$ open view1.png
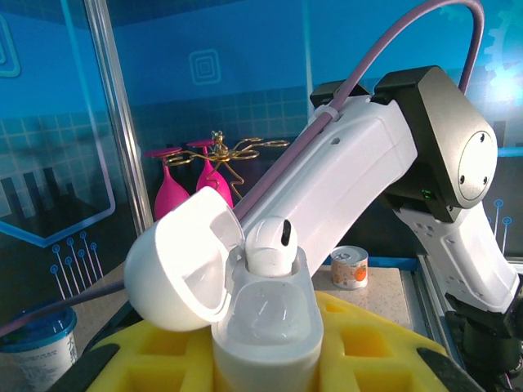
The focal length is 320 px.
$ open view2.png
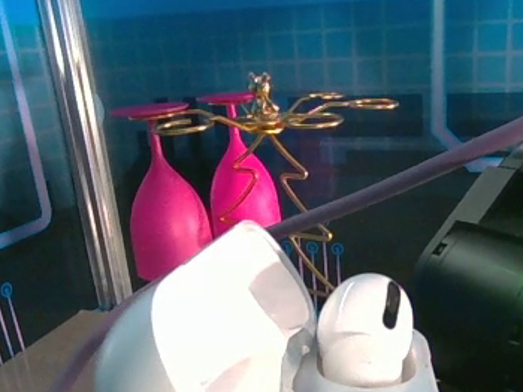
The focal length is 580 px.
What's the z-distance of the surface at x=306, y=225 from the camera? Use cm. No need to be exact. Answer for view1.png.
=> 18 centimetres
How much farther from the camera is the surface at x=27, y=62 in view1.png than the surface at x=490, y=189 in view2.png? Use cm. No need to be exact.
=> 45 centimetres
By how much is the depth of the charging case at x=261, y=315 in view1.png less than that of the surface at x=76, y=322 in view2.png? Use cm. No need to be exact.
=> 80 centimetres
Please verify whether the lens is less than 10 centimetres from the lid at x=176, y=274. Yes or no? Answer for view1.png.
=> Yes
